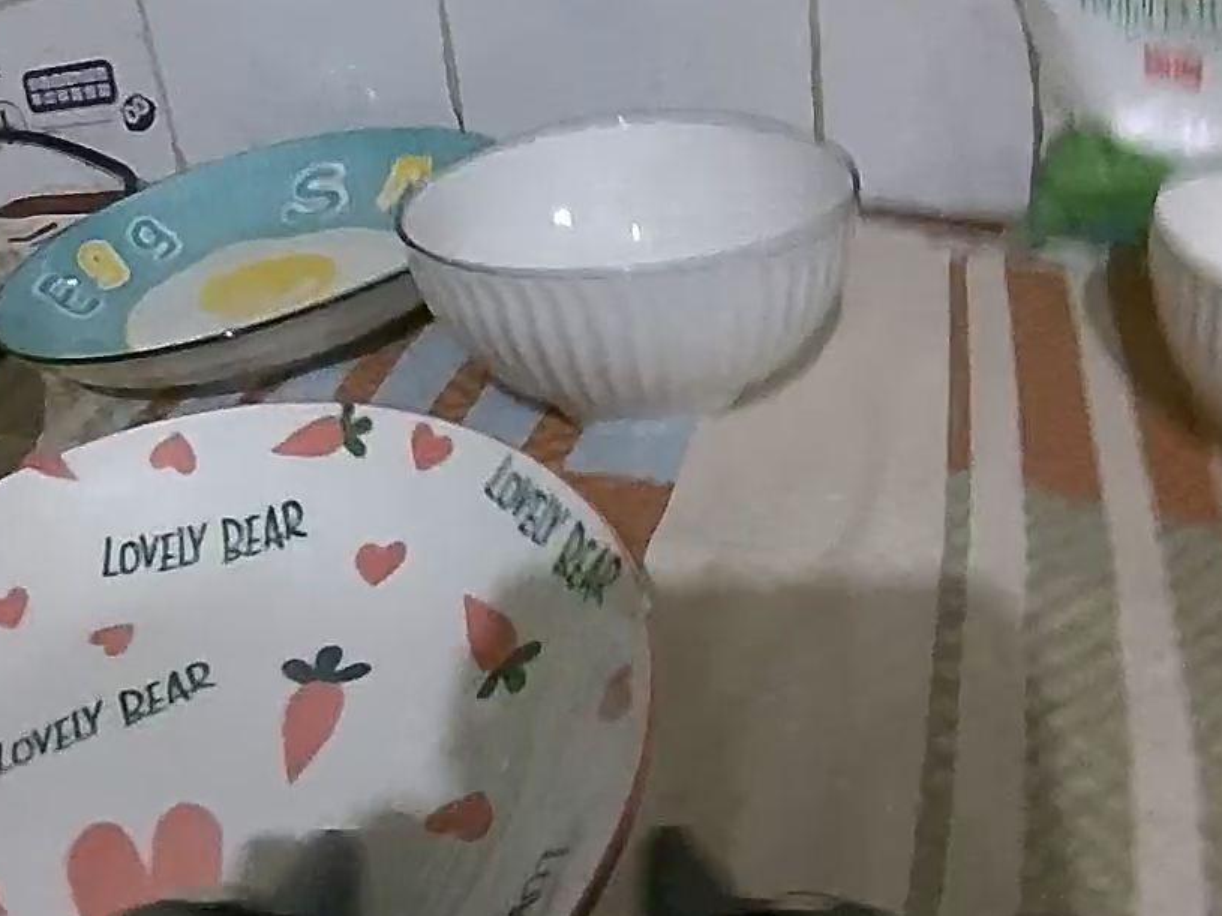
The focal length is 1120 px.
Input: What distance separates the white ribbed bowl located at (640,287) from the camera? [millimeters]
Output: The camera is 234 mm from the white ribbed bowl located at (640,287).
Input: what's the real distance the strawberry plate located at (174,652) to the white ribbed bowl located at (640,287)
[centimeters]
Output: Around 13.0 cm.
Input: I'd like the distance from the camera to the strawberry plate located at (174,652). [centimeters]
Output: 24.2 cm from the camera.
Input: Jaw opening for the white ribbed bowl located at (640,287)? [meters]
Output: Maybe 0.104 m.
